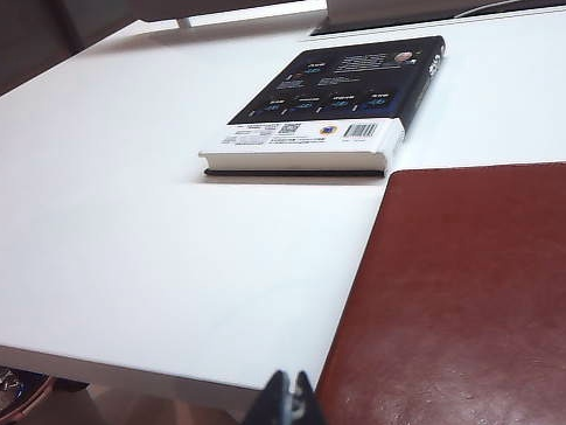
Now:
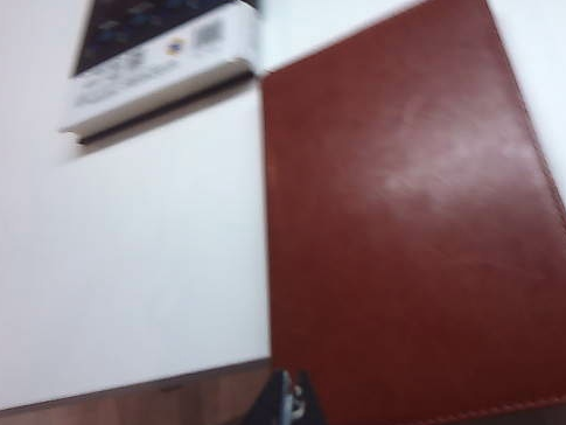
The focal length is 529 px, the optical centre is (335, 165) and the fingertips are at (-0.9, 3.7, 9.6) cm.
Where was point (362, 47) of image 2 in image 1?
[497, 176]
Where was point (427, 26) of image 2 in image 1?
[564, 179]
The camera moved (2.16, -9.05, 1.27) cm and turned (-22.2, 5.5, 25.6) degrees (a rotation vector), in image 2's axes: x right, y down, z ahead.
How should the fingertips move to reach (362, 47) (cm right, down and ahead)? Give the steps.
In image 1: (497, 176)
Lens distortion: small
Corrected for the turn = (497, 176) rotated by (22.2, -5.5, -25.6) degrees = (397, -96)
Disparity in y = -96 - 47 = -143 px
Pixels from centre = -96 - 165 = -261 px
Depth = (focal length * move down - pixels from centre * move ahead) / disparity = (529 * (-9.05) - (-261) * 1.27) / (-143) = (-4787.45 - (-331.47)) / (-143) = -4455.98 / (-143) = 31.2 cm
Right of the camera = (x - centre x) * depth / focal length = (362 - 335) * 31.2 / 529 = 1.6 cm
Down from the camera = (y - centre y) * depth / focal length = (47 - 165) * 31.2 / 529 = -7.0 cm
Offset = (right, down, depth) - fingertips = (1.6, -7.0, 31.2) - (-0.9, 3.7, 9.6) = (2.5, -10.7, 21.6) cm
If I closed now, would that point be between the fingertips? no
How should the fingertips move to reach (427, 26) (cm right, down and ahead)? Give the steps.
In image 1: (564, 179)
Lens distortion: small
Corrected for the turn = (564, 179) rotated by (22.2, -5.5, -25.6) degrees = (462, -124)
Disparity in y = -124 - 26 = -150 px
Pixels from centre = -124 - 165 = -289 px
Depth = (focal length * move down - pixels from centre * move ahead) / disparity = (529 * (-9.05) - (-289) * 1.27) / (-150) = (-4787.45 - (-367.03)) / (-150) = -4420.42 / (-150) = 29.5 cm
Right of the camera = (x - centre x) * depth / focal length = (427 - 335) * 29.5 / 529 = 5.1 cm
Down from the camera = (y - centre y) * depth / focal length = (26 - 165) * 29.5 / 529 = -7.8 cm
Offset = (right, down, depth) - fingertips = (5.1, -7.8, 29.5) - (-0.9, 3.7, 9.6) = (6.0, -11.5, 19.9) cm
If I closed now, would that point be between the fingertips? no
